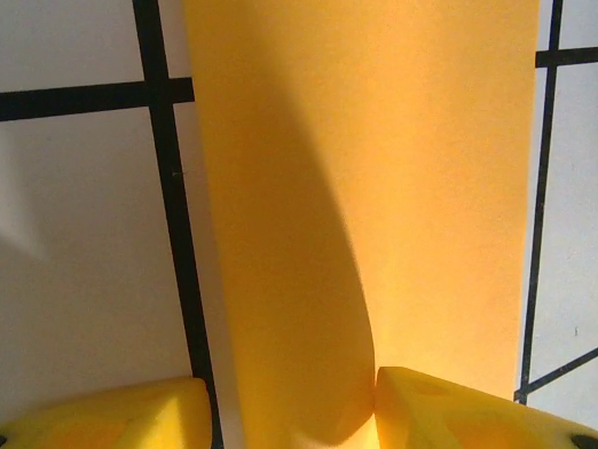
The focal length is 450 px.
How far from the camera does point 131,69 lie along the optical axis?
0.070 m

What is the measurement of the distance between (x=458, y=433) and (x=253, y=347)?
3.9cm

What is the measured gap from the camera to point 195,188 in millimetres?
79

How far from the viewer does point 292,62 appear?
79 mm

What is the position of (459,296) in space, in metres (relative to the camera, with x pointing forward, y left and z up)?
(0.118, -0.041, -0.018)

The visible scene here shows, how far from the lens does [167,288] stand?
8.1 centimetres

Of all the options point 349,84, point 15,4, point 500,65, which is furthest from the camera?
point 500,65

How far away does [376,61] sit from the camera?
8.8cm

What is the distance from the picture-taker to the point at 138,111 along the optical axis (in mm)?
71

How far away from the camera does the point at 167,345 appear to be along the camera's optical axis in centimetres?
8.4

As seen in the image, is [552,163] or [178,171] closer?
[178,171]

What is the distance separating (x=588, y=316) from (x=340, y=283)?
0.361ft

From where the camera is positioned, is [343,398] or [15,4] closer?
[15,4]

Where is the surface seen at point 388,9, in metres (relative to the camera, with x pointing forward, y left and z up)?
(0.087, -0.017, 0.041)

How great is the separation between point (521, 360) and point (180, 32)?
0.134 metres

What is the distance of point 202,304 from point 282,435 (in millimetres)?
35

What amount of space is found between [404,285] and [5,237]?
8.0 centimetres

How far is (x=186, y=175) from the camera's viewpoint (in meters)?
0.078

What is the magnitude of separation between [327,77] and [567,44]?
0.075m

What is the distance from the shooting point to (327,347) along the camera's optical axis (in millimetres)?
94

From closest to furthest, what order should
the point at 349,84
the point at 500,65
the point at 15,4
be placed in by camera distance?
the point at 15,4
the point at 349,84
the point at 500,65

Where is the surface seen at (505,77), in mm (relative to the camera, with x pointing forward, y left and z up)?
(109, -49, 35)

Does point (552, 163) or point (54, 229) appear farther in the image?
point (552, 163)
